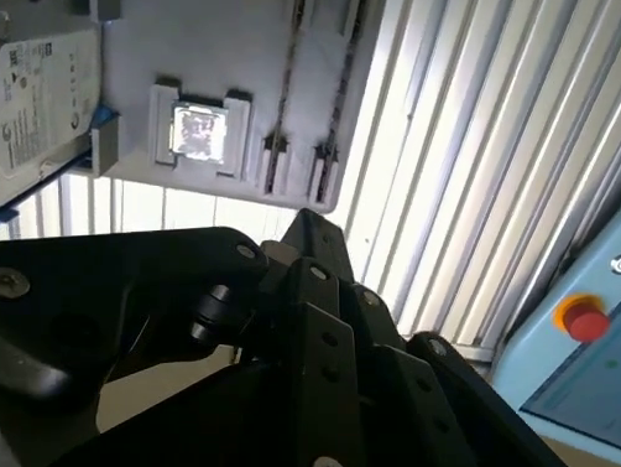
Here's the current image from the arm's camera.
I'd like to know which is nearer the camera: point (568, 411) or point (574, 311). Tell me briefly.
Point (574, 311) is closer.
I'd like to know which is nearer the camera: point (31, 11) or point (586, 118). Tell me briefly.
Point (31, 11) is closer.
I'd like to know which is nearer the camera: point (403, 214) or point (293, 343). Tell me briefly.
Point (293, 343) is closer.
Distance, point (403, 214) to point (31, 11)? Tell me briefly.
About 0.267m apart.
What is the depth value of point (554, 239)? Tell me briefly.
Somewhere near 0.389m.
Based on this photo, what's the distance between point (554, 239) and point (568, 411)? Tell me briefly.
Somewhere around 0.163m.
